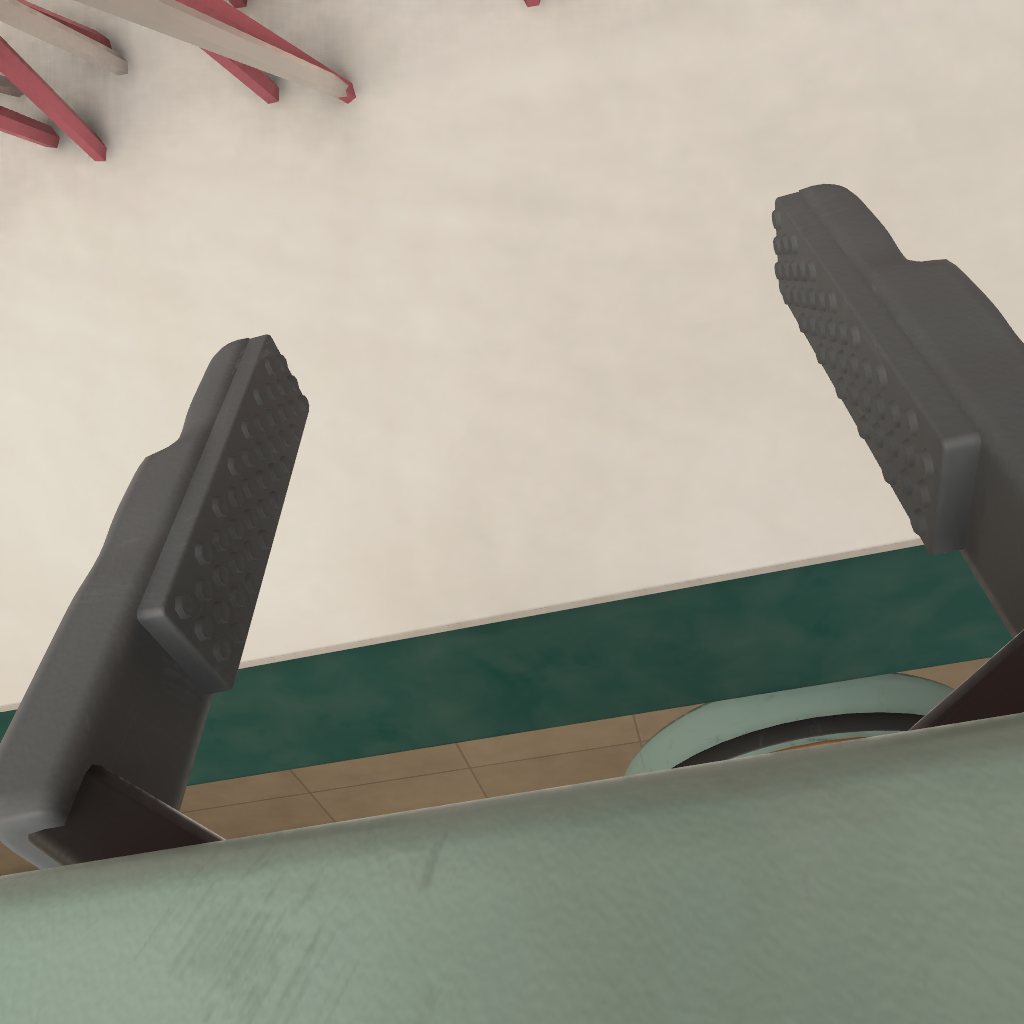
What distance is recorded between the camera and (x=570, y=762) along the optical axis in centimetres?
210.5

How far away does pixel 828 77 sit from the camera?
0.970 feet

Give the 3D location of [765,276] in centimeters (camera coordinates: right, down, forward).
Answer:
(11.0, -10.2, 34.9)

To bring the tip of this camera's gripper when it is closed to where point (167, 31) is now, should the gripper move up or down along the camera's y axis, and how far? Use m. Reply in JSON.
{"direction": "up", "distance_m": 0.070}

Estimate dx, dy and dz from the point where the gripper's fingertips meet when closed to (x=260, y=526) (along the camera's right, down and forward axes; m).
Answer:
(-0.037, 0.035, -0.016)

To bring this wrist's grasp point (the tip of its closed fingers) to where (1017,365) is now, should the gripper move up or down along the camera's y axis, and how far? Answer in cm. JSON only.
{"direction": "down", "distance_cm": 1.8}

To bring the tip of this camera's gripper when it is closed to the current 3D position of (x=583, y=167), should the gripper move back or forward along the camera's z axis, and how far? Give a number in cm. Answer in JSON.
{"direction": "forward", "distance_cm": 18.5}

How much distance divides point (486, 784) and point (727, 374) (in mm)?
1967

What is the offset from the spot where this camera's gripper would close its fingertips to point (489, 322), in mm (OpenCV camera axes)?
(-12, -52, 230)

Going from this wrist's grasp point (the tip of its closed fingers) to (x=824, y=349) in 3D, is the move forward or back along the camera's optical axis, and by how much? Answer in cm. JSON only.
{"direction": "back", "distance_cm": 2.2}

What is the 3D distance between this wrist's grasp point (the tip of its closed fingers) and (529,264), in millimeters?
224

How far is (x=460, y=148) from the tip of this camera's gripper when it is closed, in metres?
0.21

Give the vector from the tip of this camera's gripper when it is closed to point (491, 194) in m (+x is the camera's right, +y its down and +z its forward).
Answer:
(-0.010, -0.094, 0.191)

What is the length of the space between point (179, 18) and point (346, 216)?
155 millimetres

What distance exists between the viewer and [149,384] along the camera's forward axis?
378 mm

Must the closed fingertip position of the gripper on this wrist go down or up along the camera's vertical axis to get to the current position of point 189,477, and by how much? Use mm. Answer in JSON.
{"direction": "down", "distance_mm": 28}

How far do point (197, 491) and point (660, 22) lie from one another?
0.26 metres

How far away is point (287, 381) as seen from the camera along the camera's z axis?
13.5cm

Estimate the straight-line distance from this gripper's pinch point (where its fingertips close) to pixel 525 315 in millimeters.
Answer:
234

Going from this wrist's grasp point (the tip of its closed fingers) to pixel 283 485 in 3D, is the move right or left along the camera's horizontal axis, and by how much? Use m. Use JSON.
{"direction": "left", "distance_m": 0.037}
